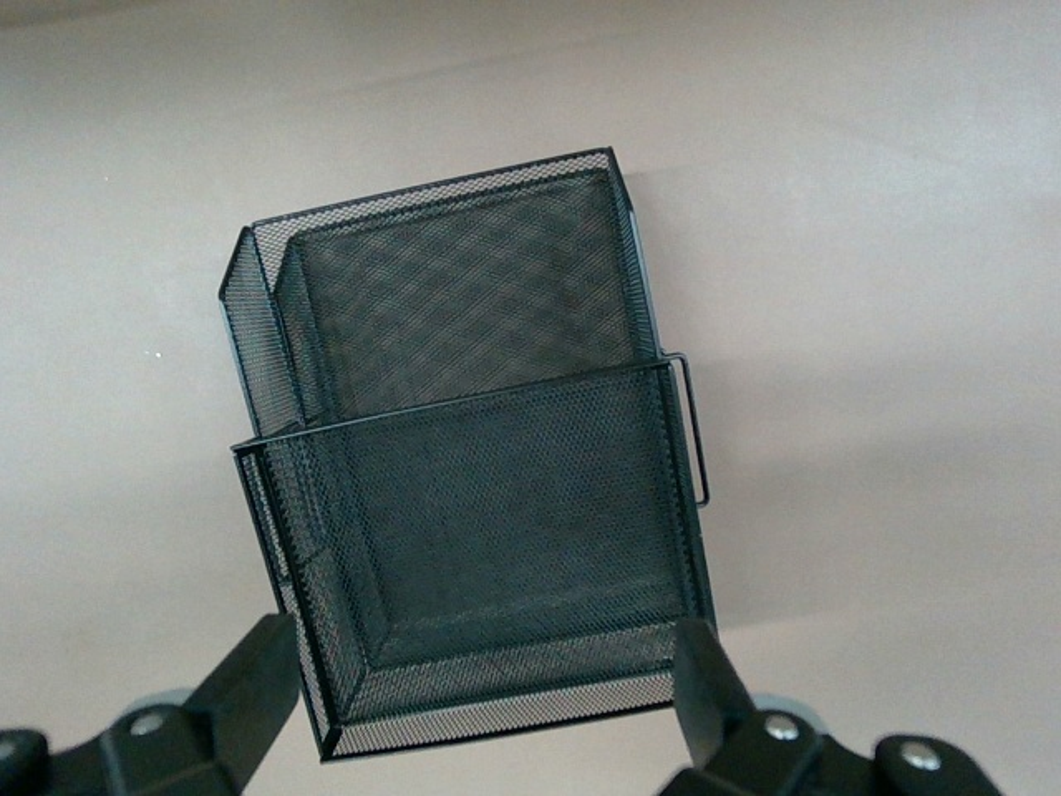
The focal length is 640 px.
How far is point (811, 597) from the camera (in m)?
0.514
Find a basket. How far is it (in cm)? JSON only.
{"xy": [466, 473], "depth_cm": 50.5}
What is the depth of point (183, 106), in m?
0.479
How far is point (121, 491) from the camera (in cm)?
52.2
